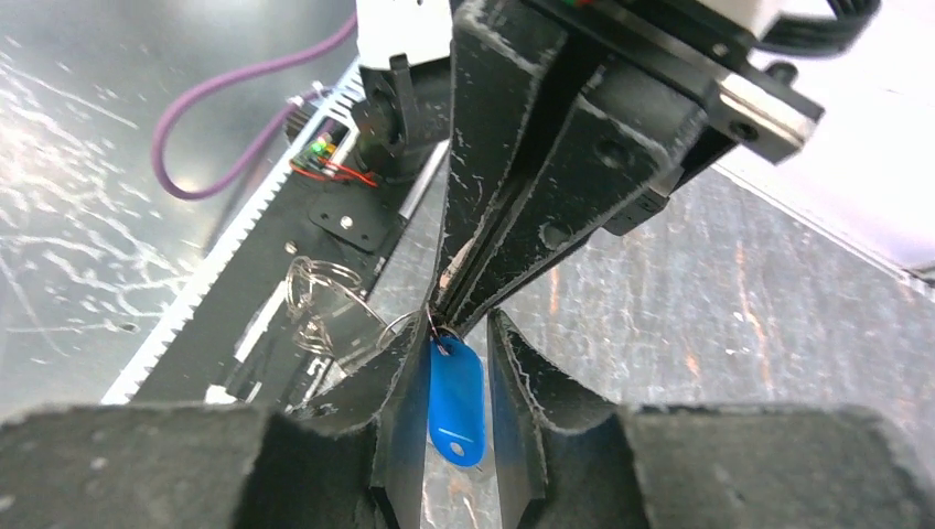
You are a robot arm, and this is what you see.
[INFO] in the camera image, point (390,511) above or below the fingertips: below
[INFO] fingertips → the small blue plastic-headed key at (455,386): 22 mm
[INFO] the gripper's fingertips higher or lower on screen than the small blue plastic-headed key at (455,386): higher
